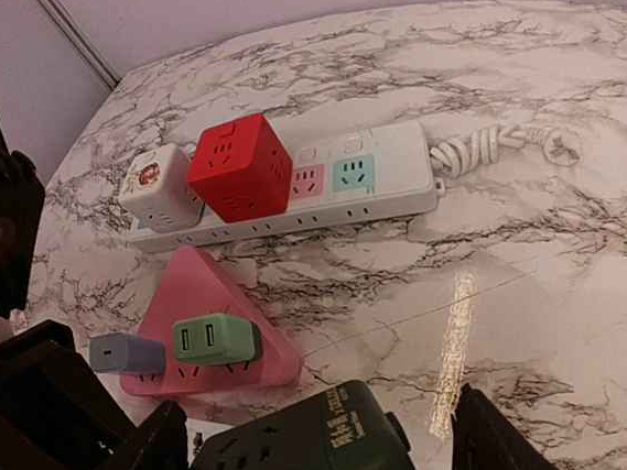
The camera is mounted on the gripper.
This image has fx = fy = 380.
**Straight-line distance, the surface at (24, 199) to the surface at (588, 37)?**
523 mm

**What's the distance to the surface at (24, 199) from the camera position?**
89 mm

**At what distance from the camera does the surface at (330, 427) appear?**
82 mm

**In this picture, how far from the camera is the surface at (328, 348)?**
261 mm

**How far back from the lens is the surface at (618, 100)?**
271 mm

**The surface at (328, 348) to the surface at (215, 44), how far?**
598 mm

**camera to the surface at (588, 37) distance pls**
325 mm

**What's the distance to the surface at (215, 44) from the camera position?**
628 mm

